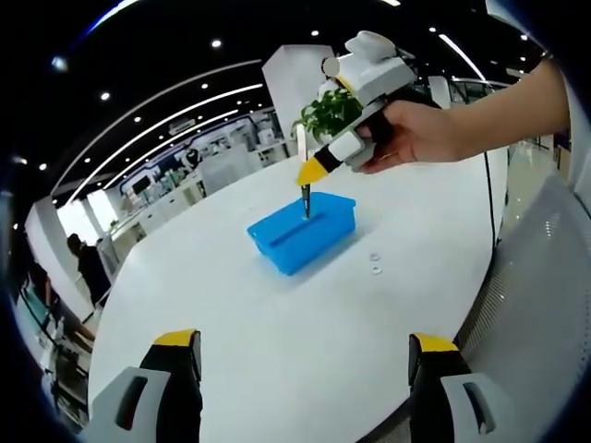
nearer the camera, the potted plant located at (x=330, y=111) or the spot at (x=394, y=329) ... spot at (x=394, y=329)
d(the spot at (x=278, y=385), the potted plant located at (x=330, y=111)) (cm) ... 76
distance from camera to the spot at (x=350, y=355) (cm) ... 17
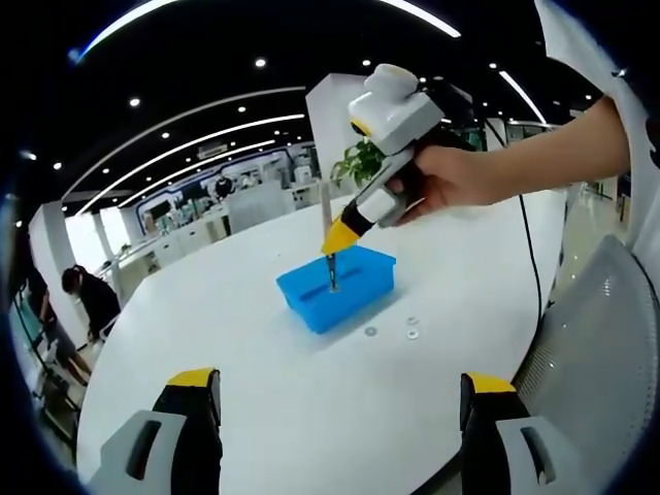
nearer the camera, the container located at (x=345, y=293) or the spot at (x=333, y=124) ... container located at (x=345, y=293)
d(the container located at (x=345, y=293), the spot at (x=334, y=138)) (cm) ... 335
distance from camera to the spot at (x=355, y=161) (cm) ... 72
